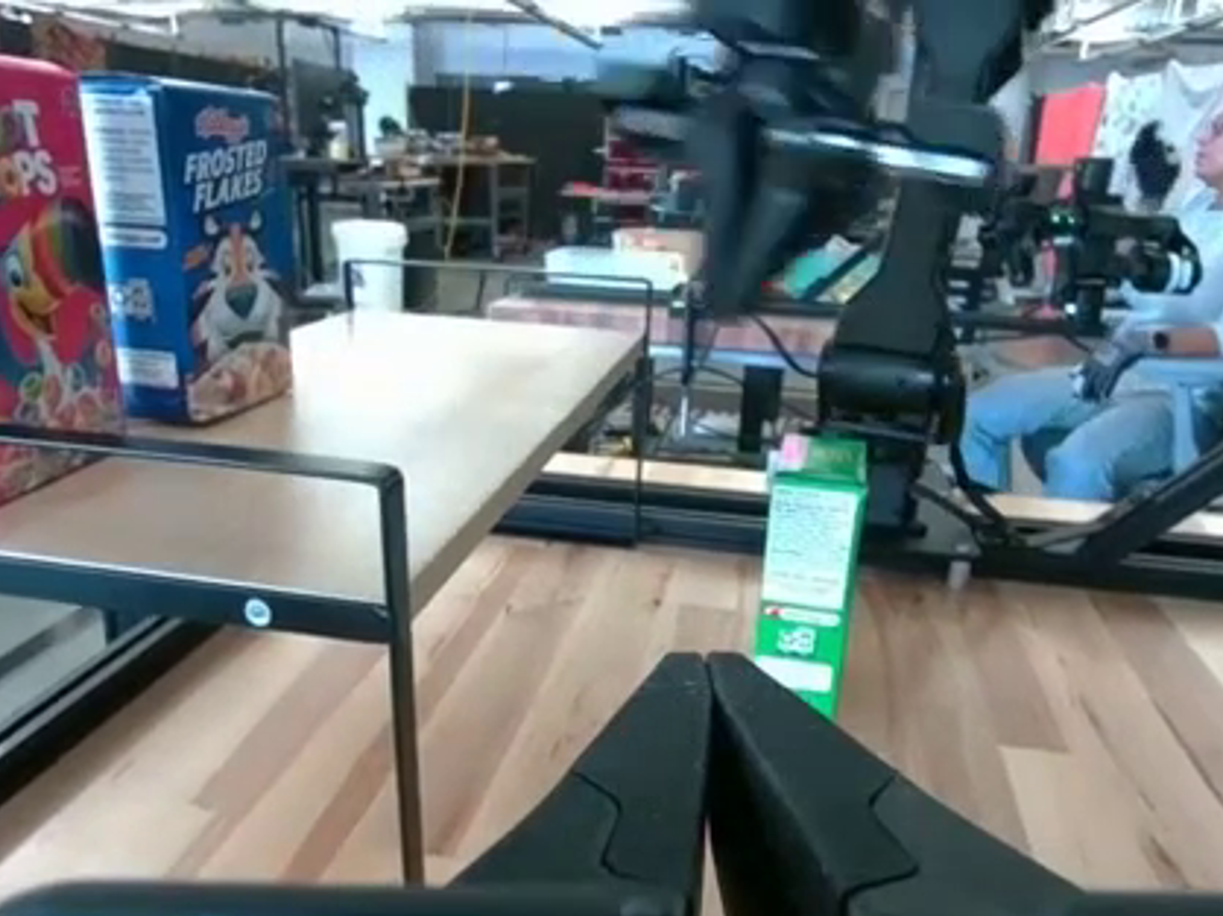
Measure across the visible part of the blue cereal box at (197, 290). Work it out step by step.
True size: about 11.7 cm
Edges: (177, 84), (211, 419)
Apparent size = sqrt((211 - 177)^2 + (419 - 84)^2) = 337 px
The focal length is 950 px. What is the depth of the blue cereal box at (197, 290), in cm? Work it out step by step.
Distance = focal length * true size / apparent size = 950 * 11.7 / 337 = 33.0 cm
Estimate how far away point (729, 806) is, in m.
0.087
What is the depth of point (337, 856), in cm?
36.1
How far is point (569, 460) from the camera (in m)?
0.776
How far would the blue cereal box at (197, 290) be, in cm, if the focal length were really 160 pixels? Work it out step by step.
Distance = focal length * true size / apparent size = 160 * 11.7 / 337 = 5.6 cm
